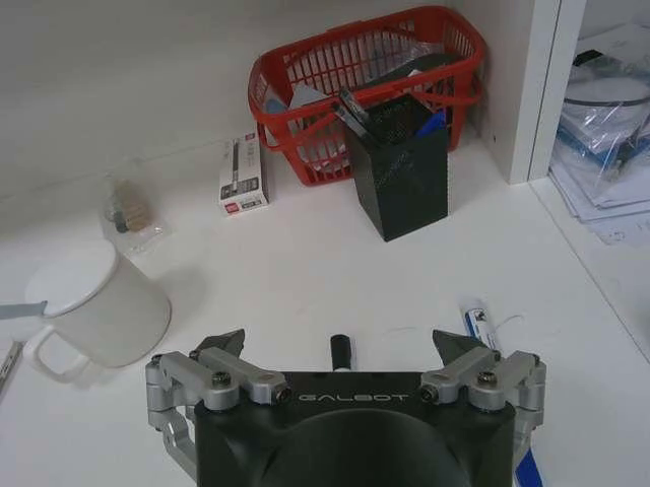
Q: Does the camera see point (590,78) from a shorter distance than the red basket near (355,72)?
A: Yep
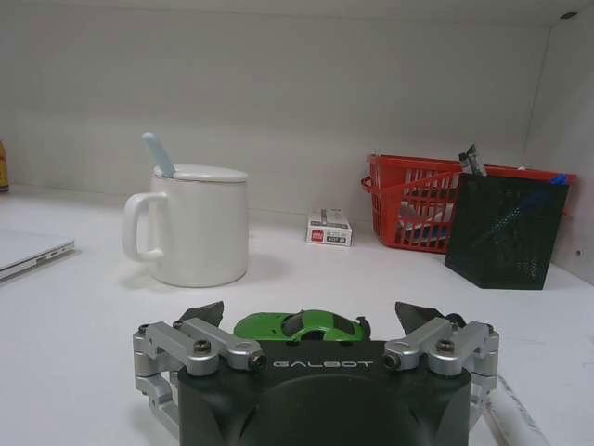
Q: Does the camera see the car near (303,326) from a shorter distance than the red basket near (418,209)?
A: Yep
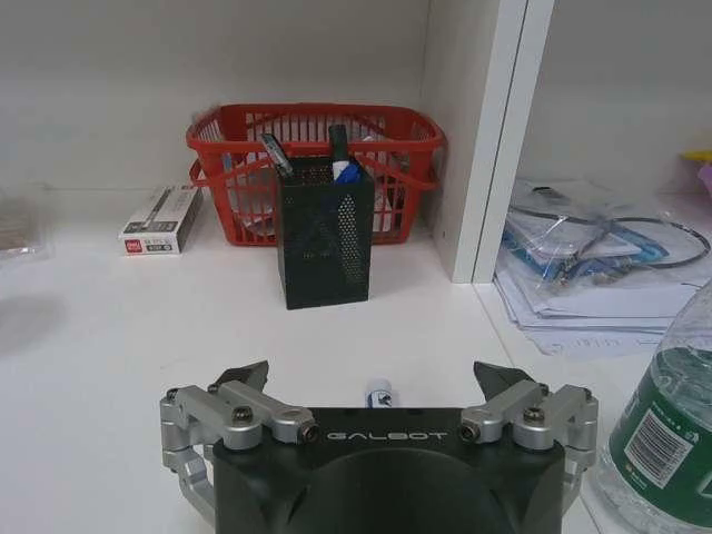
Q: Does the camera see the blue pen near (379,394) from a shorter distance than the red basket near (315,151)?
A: Yep
